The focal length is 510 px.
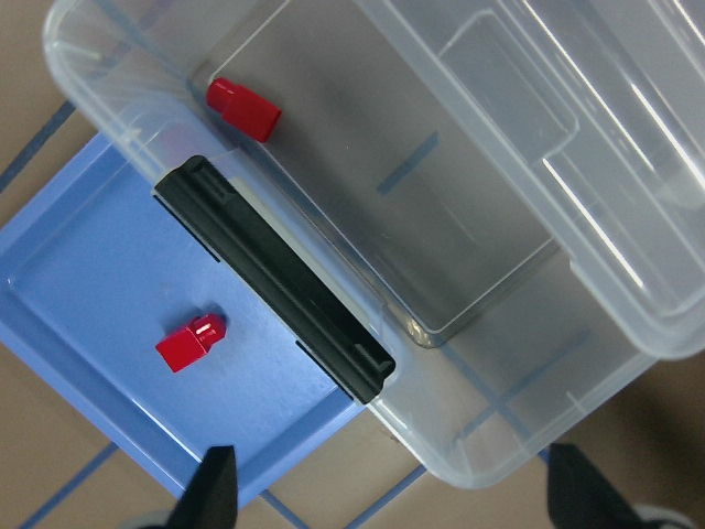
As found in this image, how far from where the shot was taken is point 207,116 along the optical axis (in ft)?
1.395

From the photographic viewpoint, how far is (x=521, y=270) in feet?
1.562

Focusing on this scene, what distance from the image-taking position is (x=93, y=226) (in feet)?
1.485

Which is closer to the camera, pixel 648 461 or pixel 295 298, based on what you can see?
pixel 295 298

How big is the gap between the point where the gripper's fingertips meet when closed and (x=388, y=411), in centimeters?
16.2

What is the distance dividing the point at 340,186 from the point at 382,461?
0.280 metres

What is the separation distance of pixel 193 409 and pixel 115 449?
9.1cm

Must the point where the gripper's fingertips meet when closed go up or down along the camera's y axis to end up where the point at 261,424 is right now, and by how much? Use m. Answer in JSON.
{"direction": "down", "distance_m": 0.100}

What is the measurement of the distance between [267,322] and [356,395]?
189 mm

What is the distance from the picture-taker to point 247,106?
0.402 metres

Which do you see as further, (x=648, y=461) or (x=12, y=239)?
(x=648, y=461)

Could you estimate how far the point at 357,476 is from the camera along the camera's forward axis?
520 millimetres

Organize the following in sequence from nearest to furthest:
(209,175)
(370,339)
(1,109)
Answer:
(209,175)
(370,339)
(1,109)

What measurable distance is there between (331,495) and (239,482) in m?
0.095

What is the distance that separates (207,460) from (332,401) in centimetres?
36.6

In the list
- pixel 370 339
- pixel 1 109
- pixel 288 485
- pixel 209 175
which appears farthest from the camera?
pixel 288 485

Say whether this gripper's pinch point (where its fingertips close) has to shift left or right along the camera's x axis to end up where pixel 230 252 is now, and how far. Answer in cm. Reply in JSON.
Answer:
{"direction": "left", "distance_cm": 8.4}

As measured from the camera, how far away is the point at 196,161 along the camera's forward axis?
287 millimetres

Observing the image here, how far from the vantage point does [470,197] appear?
18.08 inches

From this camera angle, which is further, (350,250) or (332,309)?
(350,250)

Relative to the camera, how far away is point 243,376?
490 mm

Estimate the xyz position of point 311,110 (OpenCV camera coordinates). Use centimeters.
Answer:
(-3.9, -13.1, 43.7)

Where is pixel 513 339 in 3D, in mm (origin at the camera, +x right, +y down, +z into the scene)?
(151, 73, 491)

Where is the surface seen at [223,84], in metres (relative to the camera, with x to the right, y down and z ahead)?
(-0.106, -0.142, 0.403)

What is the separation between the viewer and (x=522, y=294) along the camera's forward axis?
1.580ft

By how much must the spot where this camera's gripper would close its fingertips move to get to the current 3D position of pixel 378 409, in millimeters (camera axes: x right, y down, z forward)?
(1, 33, 159)

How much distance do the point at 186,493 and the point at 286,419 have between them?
39.8cm
